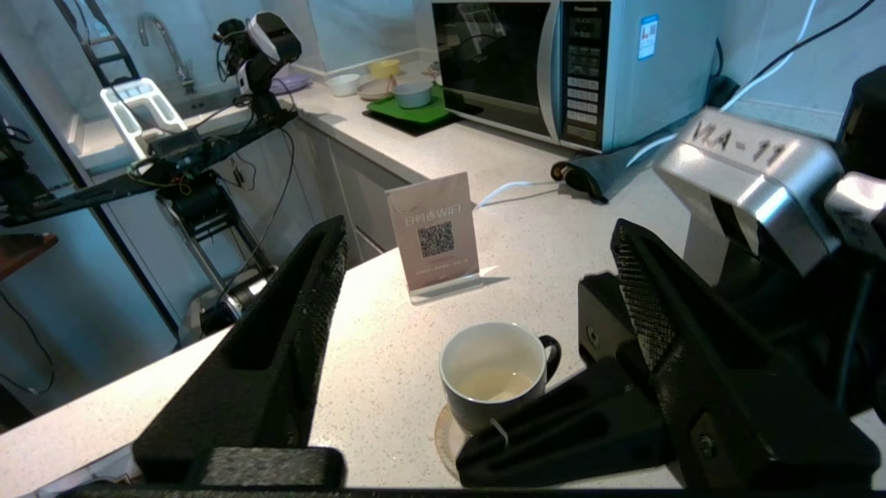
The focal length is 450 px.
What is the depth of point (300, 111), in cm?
142.9
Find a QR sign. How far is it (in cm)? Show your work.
Position in the image: (435, 236)
Endpoints: (420, 243), (453, 235)
Apparent size = sqrt((453 - 420)**2 + (243 - 235)**2) = 34 px
Actual size ~ 4.3 cm
Depth = focal length * actual size / apparent size = 450 * 4.3 / 34 = 56.9 cm
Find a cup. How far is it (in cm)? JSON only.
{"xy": [496, 365], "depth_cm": 40.9}
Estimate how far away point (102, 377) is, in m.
1.560
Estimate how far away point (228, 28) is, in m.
1.269
